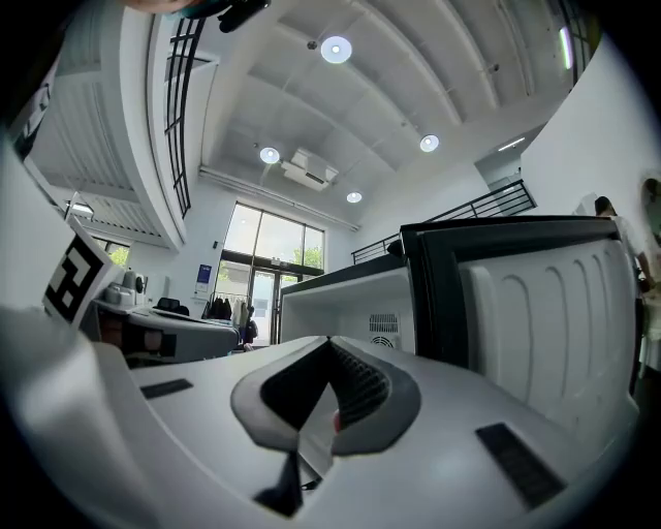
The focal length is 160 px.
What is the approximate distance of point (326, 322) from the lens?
1.609 feet

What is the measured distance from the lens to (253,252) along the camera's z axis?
4.070 metres

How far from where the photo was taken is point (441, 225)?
0.372 ft

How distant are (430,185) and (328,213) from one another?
3385 millimetres

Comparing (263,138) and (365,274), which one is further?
(263,138)

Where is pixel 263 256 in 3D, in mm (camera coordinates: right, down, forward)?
(-1927, -130, 4229)

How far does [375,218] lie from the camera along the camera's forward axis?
207.32 inches

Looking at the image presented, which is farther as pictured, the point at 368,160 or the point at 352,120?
the point at 368,160

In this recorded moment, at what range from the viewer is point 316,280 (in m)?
0.313

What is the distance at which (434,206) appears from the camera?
372.2 centimetres

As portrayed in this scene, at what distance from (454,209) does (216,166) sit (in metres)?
6.619

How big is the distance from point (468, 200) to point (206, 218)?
6734 mm

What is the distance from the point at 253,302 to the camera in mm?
3833

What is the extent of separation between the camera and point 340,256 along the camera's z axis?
548.1cm

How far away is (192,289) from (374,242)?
17.686ft

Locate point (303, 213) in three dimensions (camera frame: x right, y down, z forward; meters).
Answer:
(-0.959, -1.612, 5.068)

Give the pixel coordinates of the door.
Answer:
(547, 320)

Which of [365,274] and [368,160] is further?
[368,160]
